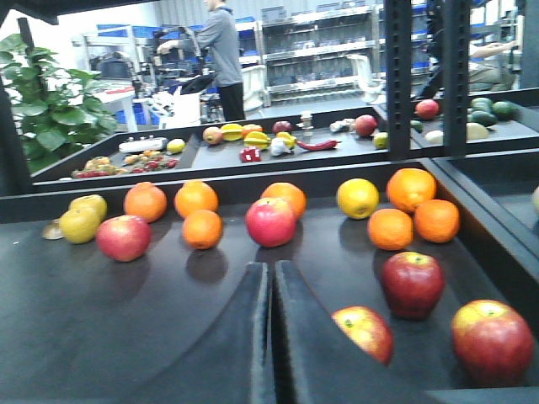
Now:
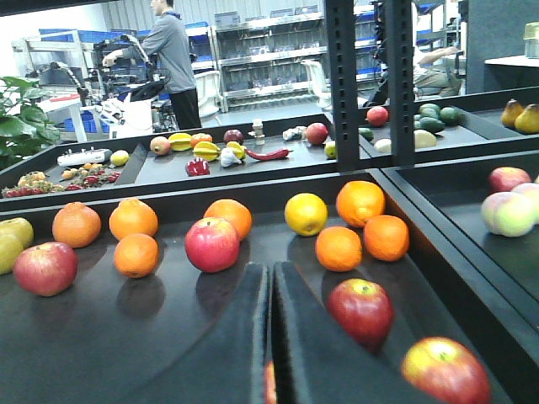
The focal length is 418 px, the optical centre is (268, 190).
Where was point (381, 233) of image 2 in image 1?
[433, 216]
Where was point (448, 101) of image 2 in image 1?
[501, 95]
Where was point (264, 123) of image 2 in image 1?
[312, 115]
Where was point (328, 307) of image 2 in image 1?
[382, 274]
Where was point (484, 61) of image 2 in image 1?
out of view
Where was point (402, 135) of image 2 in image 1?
[454, 126]
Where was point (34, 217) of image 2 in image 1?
[107, 194]
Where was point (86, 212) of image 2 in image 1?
[154, 191]
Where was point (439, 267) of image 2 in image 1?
[489, 247]
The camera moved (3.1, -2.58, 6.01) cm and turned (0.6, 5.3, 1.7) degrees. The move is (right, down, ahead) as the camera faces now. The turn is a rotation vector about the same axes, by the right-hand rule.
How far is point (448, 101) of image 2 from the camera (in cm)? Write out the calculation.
Same point in image 1: (501, 95)
Lens distortion: small
With the camera's turn undone = (501, 95) rotated by (-0.6, -5.3, -1.7) degrees = (450, 98)
Shift in y = 98 - 101 = -3 px, too small to triangulate
Estimated depth ~ 165.0 cm
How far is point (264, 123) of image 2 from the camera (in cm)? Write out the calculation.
Same point in image 1: (312, 115)
Lens distortion: small
With the camera's turn undone = (312, 115) rotated by (-0.6, -5.3, -1.7) degrees = (271, 119)
Shift in x = 271 - 264 = 7 px, too small to triangulate
Estimated depth ~ 171.5 cm
